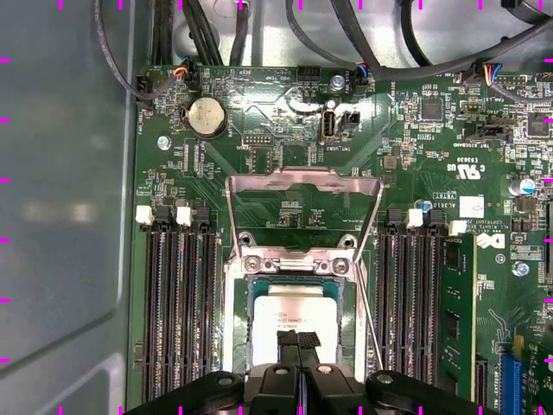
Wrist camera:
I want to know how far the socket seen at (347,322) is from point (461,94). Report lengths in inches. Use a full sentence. The direct distance between the socket seen at (347,322) and point (461,94) works out to 5 in.
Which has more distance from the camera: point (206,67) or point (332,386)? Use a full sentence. From the camera's viewpoint, the farther of point (332,386) and point (206,67) is point (206,67).
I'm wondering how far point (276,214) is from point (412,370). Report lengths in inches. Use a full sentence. The actual distance between point (412,370) and point (276,214) is close to 4 in.
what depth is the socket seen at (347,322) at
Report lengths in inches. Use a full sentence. Measured from the camera, the socket seen at (347,322) is 7 in away.
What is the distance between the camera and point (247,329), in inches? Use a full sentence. From the look of it, point (247,329) is 7 in from the camera.
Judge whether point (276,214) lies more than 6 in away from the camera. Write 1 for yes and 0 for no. 1
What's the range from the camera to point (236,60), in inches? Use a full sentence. The range from the camera to point (236,60) is 8 in.
